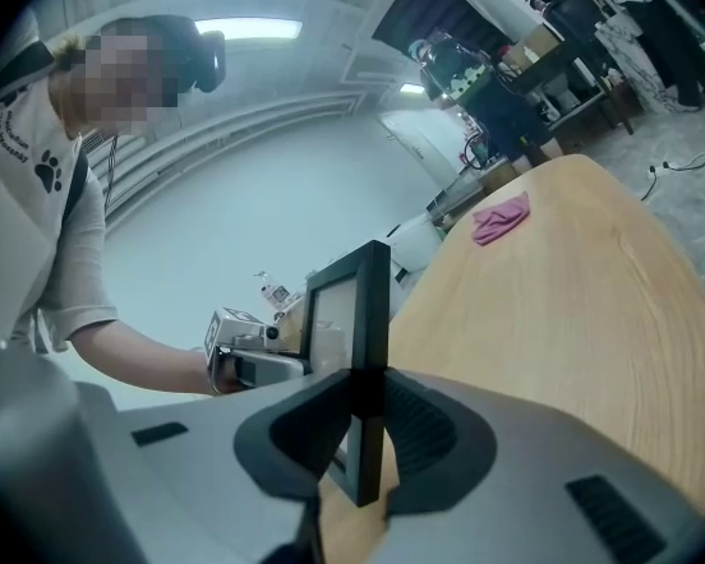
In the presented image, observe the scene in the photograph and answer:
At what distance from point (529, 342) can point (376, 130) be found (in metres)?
3.807

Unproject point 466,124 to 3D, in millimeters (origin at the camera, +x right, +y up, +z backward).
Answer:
(3709, 5256, -4595)

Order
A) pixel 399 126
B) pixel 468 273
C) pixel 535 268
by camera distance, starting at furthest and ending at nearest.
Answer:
pixel 399 126
pixel 468 273
pixel 535 268

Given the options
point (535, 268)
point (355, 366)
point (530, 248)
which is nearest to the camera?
point (355, 366)

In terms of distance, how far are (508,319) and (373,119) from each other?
4.108 metres

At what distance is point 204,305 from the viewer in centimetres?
136.5

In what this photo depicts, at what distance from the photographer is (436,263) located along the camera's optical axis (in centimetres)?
51.2

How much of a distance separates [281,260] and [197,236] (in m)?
0.802

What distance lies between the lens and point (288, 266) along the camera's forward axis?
1702 millimetres

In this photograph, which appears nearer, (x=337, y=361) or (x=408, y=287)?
(x=337, y=361)

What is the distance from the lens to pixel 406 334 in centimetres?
34.8

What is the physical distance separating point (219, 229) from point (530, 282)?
2021 mm

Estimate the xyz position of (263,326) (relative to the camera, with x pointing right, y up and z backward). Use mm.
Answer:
(-123, -61, -254)

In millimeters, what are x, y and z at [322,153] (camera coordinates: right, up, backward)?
(-410, 1650, -2194)

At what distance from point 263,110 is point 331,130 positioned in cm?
107.2

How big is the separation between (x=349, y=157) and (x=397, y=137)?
4.879 feet

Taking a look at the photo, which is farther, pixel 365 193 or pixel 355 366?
pixel 365 193

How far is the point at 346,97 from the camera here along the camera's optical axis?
7.420 feet

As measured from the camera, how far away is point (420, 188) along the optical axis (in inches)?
111.67

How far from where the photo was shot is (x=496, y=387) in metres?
0.143

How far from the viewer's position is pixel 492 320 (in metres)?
0.209

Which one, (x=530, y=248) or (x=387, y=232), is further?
(x=387, y=232)

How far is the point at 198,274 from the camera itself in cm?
138.9
